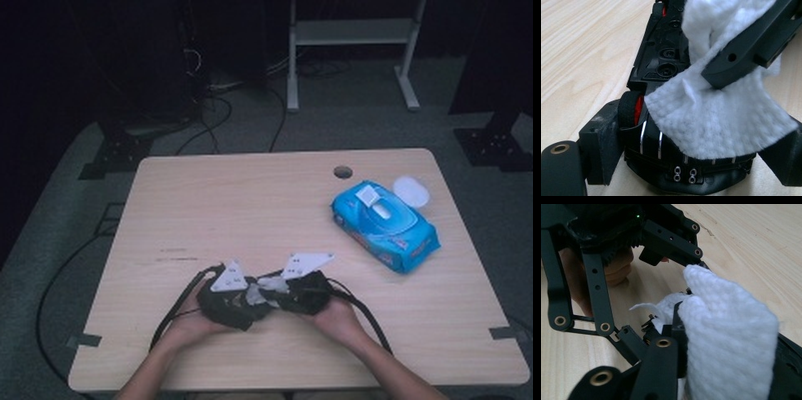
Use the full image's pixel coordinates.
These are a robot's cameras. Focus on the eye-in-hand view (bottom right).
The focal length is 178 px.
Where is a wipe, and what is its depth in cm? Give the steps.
Position in the image: (728, 335)
Opposite edges: (687, 359), (766, 306)
Size in the image = √((766 − 687)² + (359 − 306)²) = 95 px
Physical size ≈ 3.8 cm
Depth = focal length × physical size / size in the image = 178 × 3.8 / 95 = 7.1 cm
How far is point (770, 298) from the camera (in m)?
0.18
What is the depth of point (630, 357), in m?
0.10
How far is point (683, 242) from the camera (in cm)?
13.4
